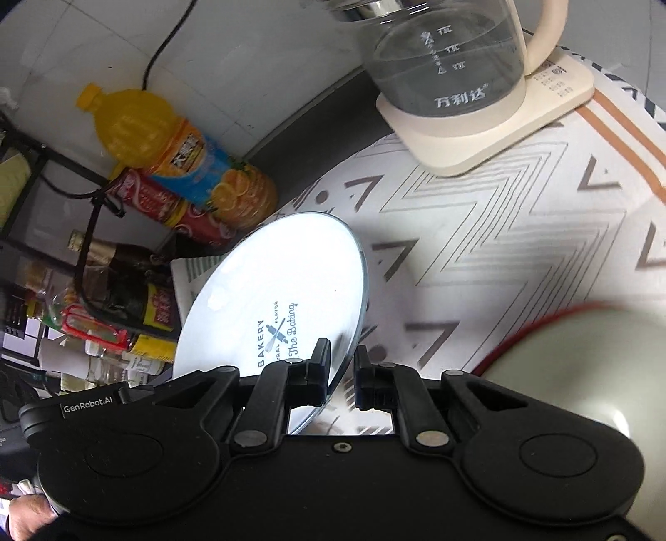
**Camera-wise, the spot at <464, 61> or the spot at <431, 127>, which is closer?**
The spot at <464, 61>.

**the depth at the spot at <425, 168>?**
0.263 meters.

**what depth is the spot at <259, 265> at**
0.211 meters.

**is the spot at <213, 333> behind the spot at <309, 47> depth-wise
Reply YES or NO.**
NO.

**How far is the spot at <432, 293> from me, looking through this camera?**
0.236 meters.

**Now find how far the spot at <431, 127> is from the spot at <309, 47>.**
0.186 meters.

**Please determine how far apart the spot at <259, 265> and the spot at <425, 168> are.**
0.169 meters.

